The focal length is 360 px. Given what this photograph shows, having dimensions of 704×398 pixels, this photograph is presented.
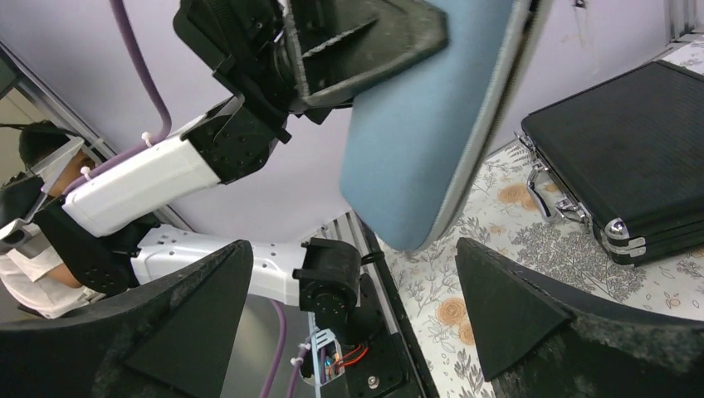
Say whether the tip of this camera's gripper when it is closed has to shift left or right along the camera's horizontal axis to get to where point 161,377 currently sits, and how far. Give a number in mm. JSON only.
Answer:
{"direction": "left", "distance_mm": 43}

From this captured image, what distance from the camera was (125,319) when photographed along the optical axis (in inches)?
2.75

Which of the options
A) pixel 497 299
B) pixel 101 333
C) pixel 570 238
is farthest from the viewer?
pixel 570 238

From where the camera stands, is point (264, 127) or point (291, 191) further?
point (291, 191)

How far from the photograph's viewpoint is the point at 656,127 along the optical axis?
41.8 centimetres

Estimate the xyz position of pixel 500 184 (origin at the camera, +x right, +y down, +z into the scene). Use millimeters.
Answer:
(236, -30, 583)

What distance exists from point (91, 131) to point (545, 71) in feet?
2.69

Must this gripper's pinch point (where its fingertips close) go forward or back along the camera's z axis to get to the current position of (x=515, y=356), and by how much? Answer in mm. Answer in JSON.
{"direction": "back", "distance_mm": 55}

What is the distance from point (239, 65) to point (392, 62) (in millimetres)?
155

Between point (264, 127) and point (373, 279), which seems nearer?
point (264, 127)

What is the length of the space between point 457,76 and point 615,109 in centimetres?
47.1

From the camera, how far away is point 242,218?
28.72 inches

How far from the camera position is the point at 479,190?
0.60 meters

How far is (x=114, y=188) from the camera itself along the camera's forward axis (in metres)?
0.35

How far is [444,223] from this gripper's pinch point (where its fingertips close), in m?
0.06

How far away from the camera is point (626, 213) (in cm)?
35.0

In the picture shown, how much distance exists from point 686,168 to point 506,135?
0.37 metres

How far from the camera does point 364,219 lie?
20.3cm

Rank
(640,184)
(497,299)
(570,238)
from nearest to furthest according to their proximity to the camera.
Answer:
(497,299)
(640,184)
(570,238)

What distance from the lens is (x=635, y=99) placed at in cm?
47.3

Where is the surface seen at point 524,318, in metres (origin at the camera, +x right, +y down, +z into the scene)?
(0.042, 0.029, 0.089)

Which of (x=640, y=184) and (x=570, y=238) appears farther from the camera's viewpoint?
(x=570, y=238)

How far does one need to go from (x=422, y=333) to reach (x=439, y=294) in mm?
60

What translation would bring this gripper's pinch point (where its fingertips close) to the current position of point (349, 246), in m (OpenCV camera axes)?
(-0.007, 0.036, 0.300)

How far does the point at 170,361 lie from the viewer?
0.09m

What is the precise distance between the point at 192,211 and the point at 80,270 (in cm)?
31.5

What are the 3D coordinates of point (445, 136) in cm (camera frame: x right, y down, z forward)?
(3.7, -2.8, 14.8)
